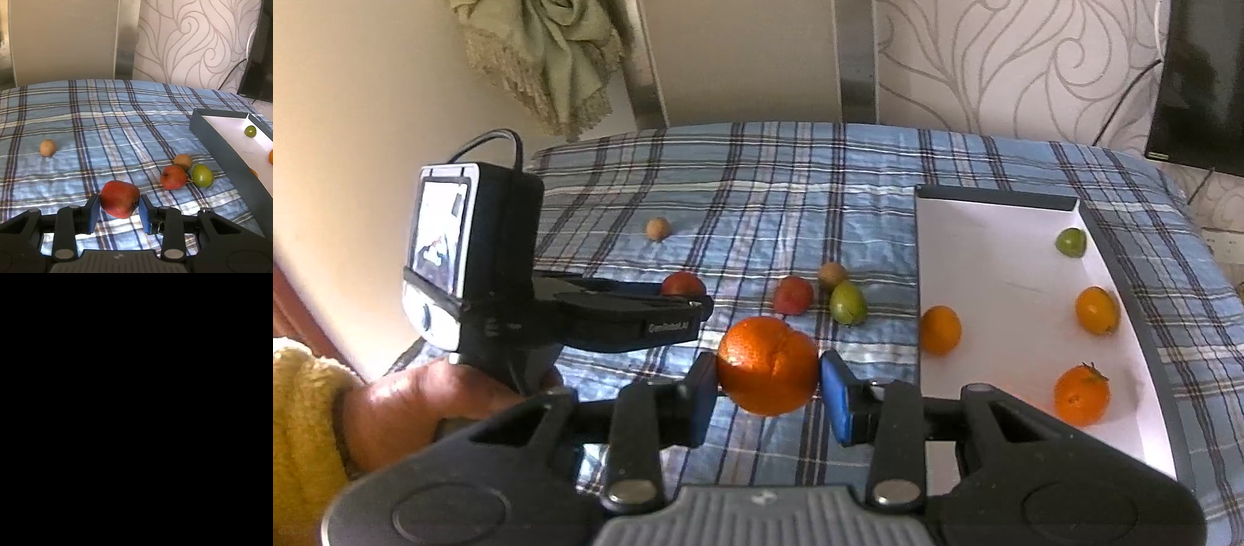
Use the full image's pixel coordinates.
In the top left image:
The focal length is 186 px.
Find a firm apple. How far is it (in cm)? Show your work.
Position in the image: (120, 198)
Opposite edges: (114, 217), (122, 181)
Apparent span = sqrt((122 - 114)**2 + (217 - 181)**2) = 37 px
Actual span ~ 3.0 cm
Distance from the camera = focal length * actual span / apparent span = 186 * 3.0 / 37 = 15.1 cm
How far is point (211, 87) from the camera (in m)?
0.654
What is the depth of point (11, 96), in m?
0.323
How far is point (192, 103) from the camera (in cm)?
42.5
